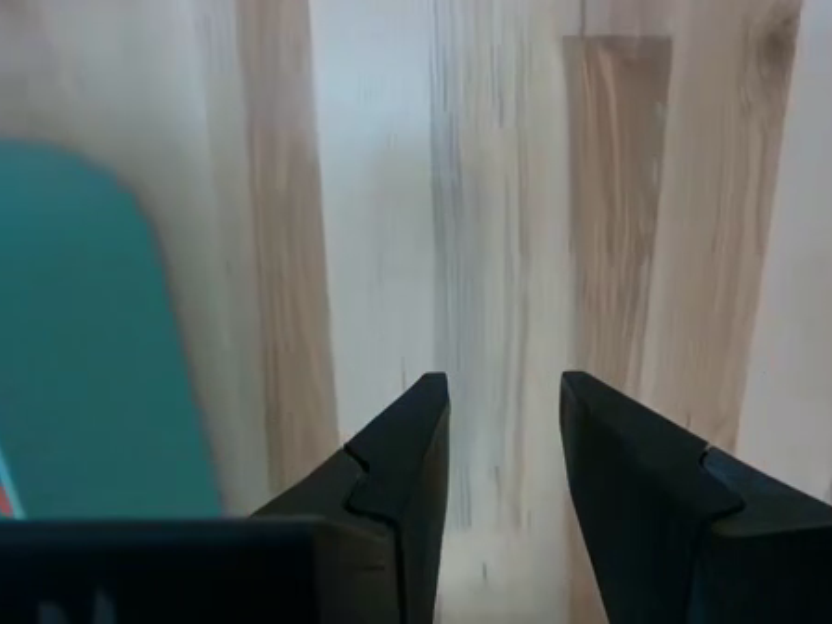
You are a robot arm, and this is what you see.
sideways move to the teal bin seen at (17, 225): left: 12.7cm
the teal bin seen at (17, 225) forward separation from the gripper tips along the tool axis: 6.1cm
